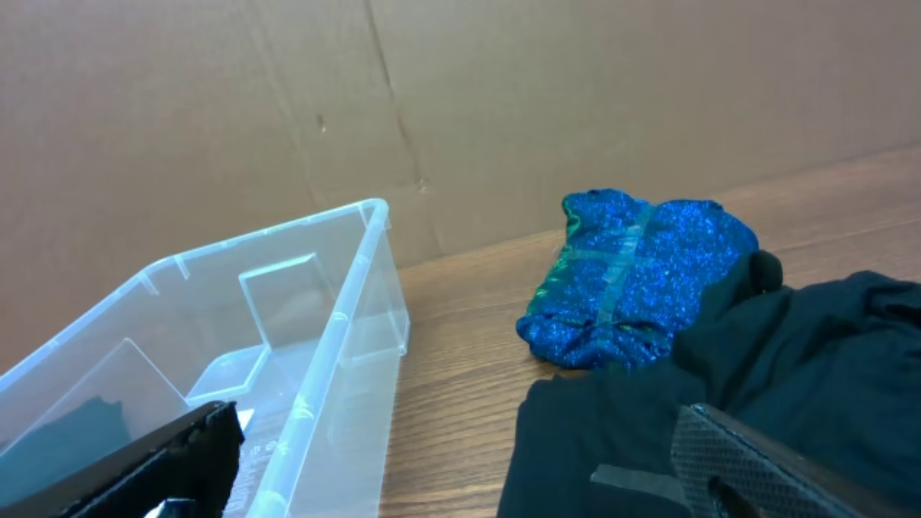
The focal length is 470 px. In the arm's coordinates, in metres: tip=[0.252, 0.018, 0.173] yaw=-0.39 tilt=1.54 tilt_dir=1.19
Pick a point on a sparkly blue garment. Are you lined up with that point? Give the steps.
Sparkly blue garment: at (648, 251)
Going straight down, the gripper lands: below the image
Gap right in the image ≈ 0.131 m
Gap up in the image ≈ 0.300 m
Image right, in the arm's axes = (cos(yaw), sin(yaw)) = (cos(-0.39), sin(-0.39)) = (0.925, -0.380)
Image up, in the arm's axes = (-sin(yaw), cos(yaw)) = (0.380, 0.925)
Move = gap right * image right + gap up * image up = 0.131 * (0.925, -0.380) + 0.300 * (0.380, 0.925) = (0.235, 0.228) m
Goal = tip + move = (0.252, 0.018) + (0.235, 0.228) = (0.487, 0.246) m
Distance to move = sqrt(0.235^2 + 0.228^2) = 0.327 m
Lined up (within 0.02 m)? 0.327 >= 0.02, so no
